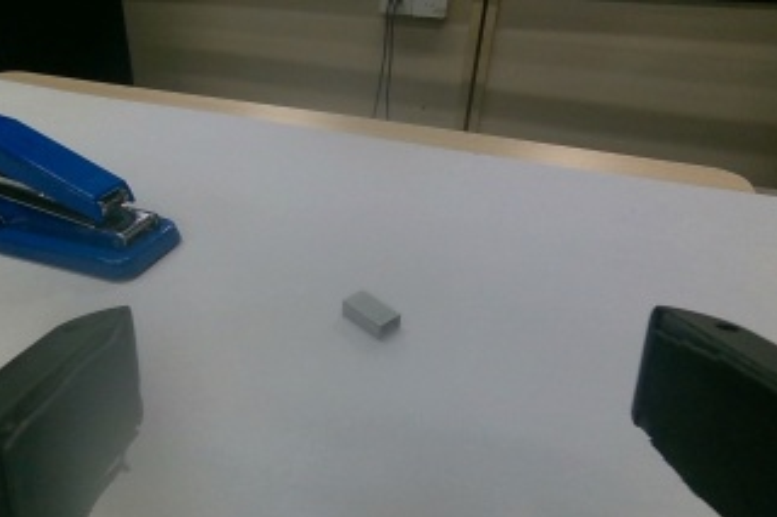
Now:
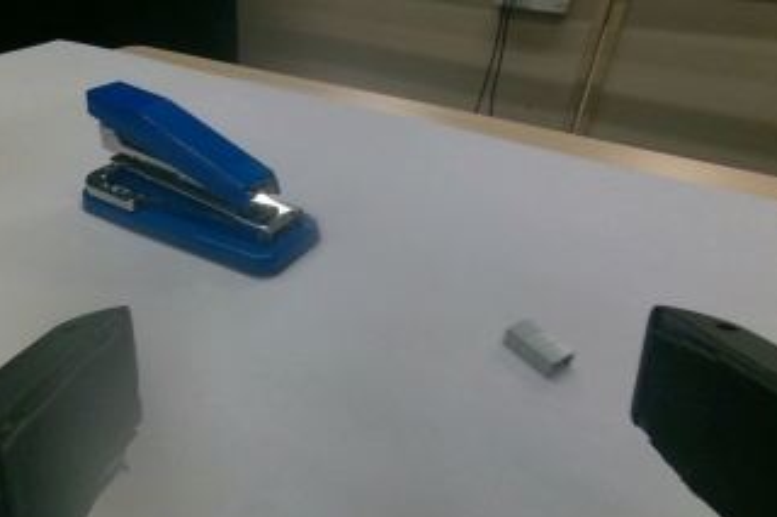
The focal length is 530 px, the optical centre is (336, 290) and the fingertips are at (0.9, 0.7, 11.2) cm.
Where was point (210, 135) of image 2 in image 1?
[60, 151]
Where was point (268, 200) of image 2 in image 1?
[125, 208]
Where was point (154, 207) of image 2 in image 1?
[11, 226]
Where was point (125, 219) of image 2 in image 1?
out of view
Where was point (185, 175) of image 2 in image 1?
[40, 192]
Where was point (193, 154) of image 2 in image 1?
[41, 170]
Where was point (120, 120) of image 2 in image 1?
out of view
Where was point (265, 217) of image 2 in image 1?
[122, 224]
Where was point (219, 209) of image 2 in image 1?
[75, 221]
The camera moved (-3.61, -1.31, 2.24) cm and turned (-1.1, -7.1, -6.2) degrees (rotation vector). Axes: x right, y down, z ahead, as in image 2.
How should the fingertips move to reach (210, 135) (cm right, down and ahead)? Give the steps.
Same point in image 1: (60, 151)
Lens distortion: small
Corrected for the turn = (60, 151) rotated by (1.1, 7.1, 6.2) degrees = (153, 123)
Shift in x = 153 - 210 = -57 px
Pixels from centre = 153 - 336 = -183 px
Depth = (focal length × move right - pixels from centre × move ahead) / shift = (530 × (-3.61) - (-183) × 2.24) / (-57) = (-1913.3 - (-409.92)) / (-57) = -1503.38 / (-57) = 26.4 cm
Right of the camera = (x - centre x) × depth / focal length = (210 - 336) × 26.4 / 530 = -6.3 cm
Down from the camera = (y - centre y) × depth / focal length = (135 - 290) × 26.4 / 530 = -7.7 cm
Offset = (right, down, depth) - fingertips = (-6.3, -7.7, 26.4) - (0.9, 0.7, 11.2) = (-7.2, -8.4, 15.2) cm
Is that point where the fingertips would close? no
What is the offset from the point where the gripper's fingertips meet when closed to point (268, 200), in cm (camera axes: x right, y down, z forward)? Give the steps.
Same point in image 1: (125, 208)
Lens distortion: small
Corrected for the turn = (125, 208) rotated by (1.1, 7.1, 6.2) degrees = (207, 183)
Shift in x = 207 - 268 = -61 px
Pixels from centre = 207 - 336 = -129 px
Depth = (focal length × move right - pixels from centre × move ahead) / shift = (530 × (-3.61) - (-129) × 2.24) / (-61) = (-1913.3 - (-288.96)) / (-61) = -1624.34 / (-61) = 26.6 cm
Right of the camera = (x - centre x) × depth / focal length = (268 - 336) × 26.6 / 530 = -3.4 cm
Down from the camera = (y - centre y) × depth / focal length = (200 - 290) × 26.6 / 530 = -4.5 cm
Offset = (right, down, depth) - fingertips = (-3.4, -4.5, 26.6) - (0.9, 0.7, 11.2) = (-4.3, -5.2, 15.4) cm
Is that point where the fingertips would close? no
